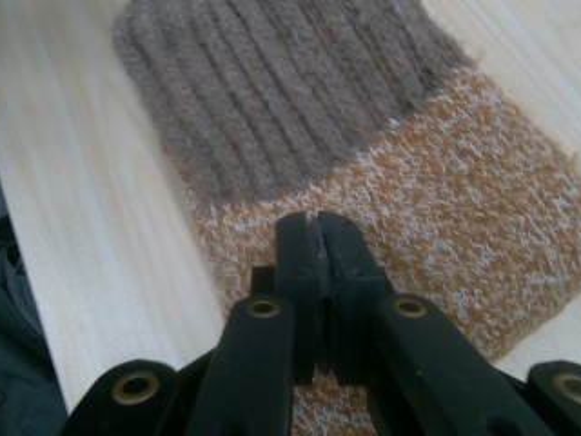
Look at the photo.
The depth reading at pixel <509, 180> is 11.3 cm.
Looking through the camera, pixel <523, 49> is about 16.2 cm away.
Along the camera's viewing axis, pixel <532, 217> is 10.7 cm out.
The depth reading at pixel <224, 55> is 16.7 cm.
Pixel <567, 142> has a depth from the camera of 14.9 cm.
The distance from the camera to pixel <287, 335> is 6.2 cm.
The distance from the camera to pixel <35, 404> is 22.4 cm.
